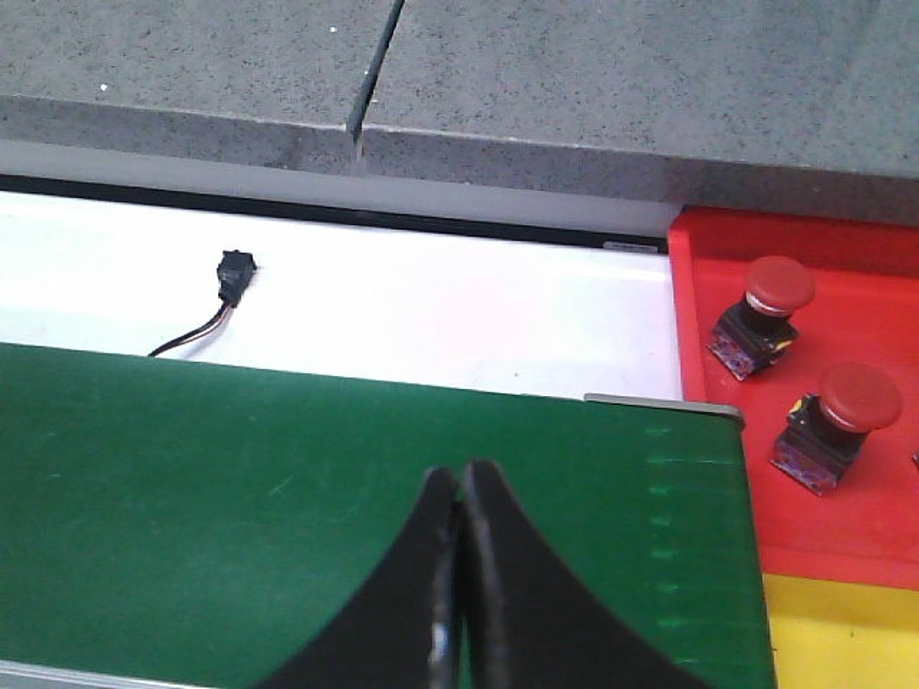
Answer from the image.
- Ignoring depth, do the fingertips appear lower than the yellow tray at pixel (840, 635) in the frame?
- No.
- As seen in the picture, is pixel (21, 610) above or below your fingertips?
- Pixel (21, 610) appears below the fingertips in the picture.
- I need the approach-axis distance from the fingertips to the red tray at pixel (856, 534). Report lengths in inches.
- 8.8 in in the pointing direction.
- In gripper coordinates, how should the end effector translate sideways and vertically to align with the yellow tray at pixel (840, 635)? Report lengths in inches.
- The in-plane displacement from the gripper axis to the yellow tray at pixel (840, 635) amounts to 7.4 in to the right and 7.7 in down.
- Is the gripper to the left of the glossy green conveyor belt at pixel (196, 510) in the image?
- no
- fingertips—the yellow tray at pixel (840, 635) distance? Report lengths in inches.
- The fingertips are 12.8 in from the yellow tray at pixel (840, 635).
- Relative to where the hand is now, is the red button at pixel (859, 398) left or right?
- Looks like right.
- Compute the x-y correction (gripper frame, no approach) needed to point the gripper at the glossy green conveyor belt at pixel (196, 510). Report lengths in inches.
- The alignment correction needed for the glossy green conveyor belt at pixel (196, 510) in the end effector's frame is 4.7 in to the left and 4.6 in down.
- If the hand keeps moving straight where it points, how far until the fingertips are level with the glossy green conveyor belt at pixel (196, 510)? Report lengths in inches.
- Roughly 6.7 in ahead of the tips.
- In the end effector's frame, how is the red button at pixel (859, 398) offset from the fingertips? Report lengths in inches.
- The fingertips will meet the red button at pixel (859, 398) after a gripper-frame move of 7.6 in to the right, 3.3 in down and 8.5 in forward.
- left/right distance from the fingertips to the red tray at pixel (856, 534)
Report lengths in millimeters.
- About 211 mm to the right.
